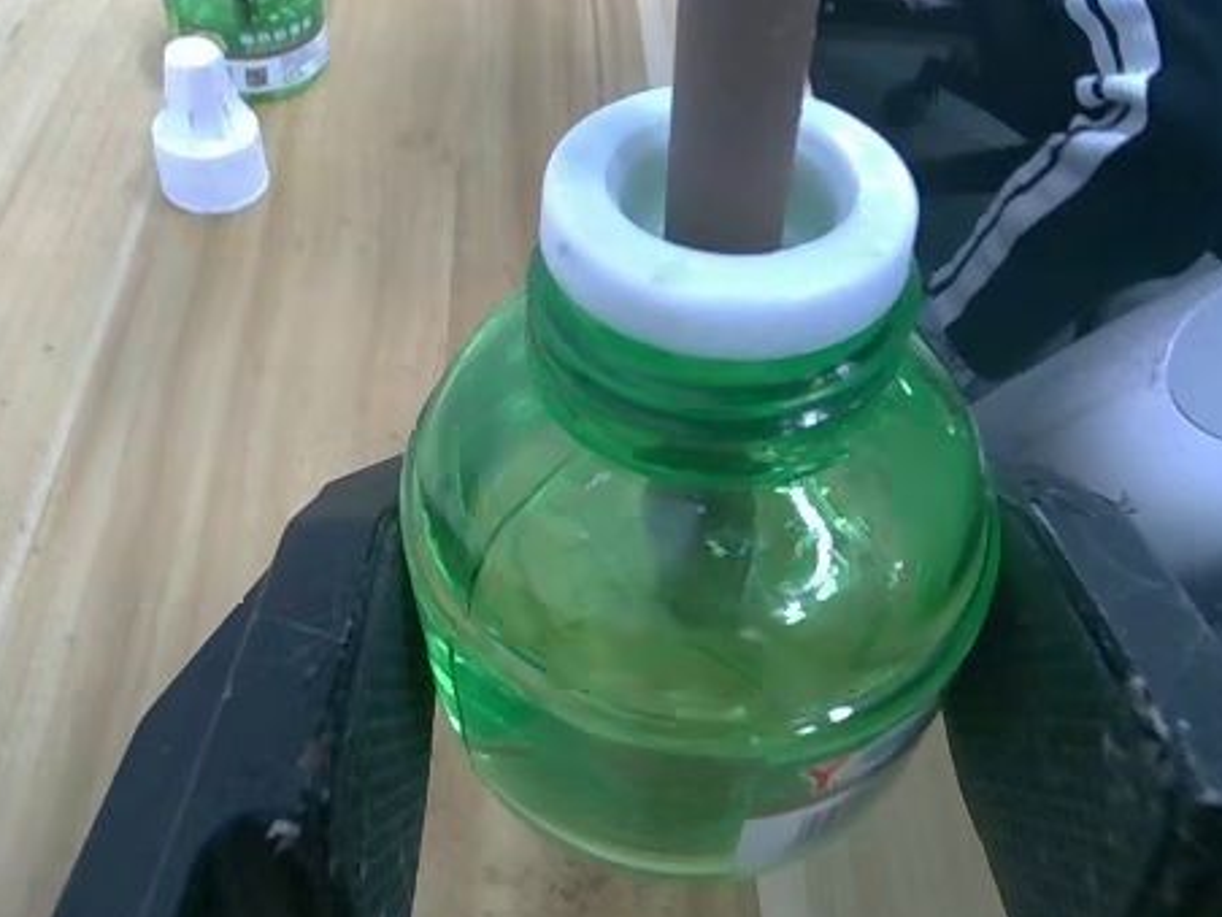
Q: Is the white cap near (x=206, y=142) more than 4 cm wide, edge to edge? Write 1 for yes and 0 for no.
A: 0
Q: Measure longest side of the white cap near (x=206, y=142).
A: Roughly 3.9 cm
